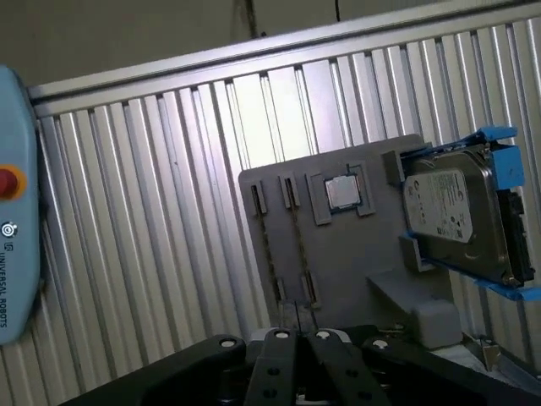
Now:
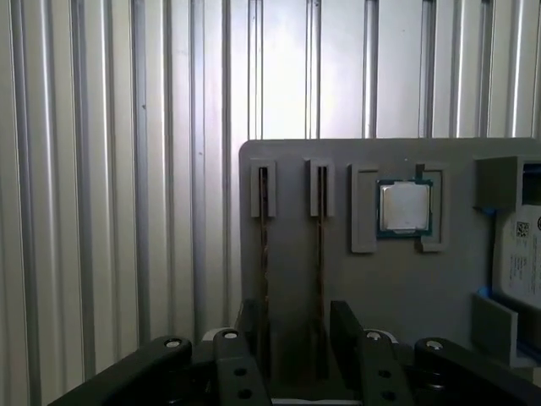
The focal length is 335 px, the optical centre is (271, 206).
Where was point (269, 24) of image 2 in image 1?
[240, 98]
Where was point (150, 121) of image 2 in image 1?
[181, 170]
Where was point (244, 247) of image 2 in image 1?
[252, 235]
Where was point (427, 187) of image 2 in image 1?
[353, 177]
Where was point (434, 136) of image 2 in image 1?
[354, 144]
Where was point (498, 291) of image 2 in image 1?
[410, 231]
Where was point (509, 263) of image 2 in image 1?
[411, 212]
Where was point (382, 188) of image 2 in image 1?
[327, 183]
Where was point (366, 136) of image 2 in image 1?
[313, 153]
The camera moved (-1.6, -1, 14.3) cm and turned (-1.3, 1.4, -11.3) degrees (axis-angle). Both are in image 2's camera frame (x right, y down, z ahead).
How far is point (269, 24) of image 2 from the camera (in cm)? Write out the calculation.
In image 1: (240, 98)
Lens distortion: small
With the camera's turn undone = (240, 98) rotated by (1.3, -1.4, 11.3) degrees = (254, 85)
Shift in y = 85 − 24 = 61 px
Pixels from centre = 85 − 206 = -121 px
Depth = (focal length × move down − pixels from centre × move ahead) / shift = (335 × (-1) − (-121) × 14.3) / 61 = (-335 − (-1730.3)) / 61 = 1395.3 / 61 = 22.9 cm
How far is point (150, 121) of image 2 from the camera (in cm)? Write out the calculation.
In image 1: (181, 170)
Lens distortion: small
With the camera's turn undone = (181, 170) rotated by (1.3, -1.4, 11.3) degrees = (182, 144)
Shift in x = 182 − 150 = 32 px
Pixels from centre = 182 − 271 = -89 px
Depth = (focal length × move right − pixels from centre × move ahead) / shift = (335 × (-1.6) − (-89) × 14.3) / 32 = (-536 − (-1272.7)) / 32 = 736.7 / 32 = 23.0 cm
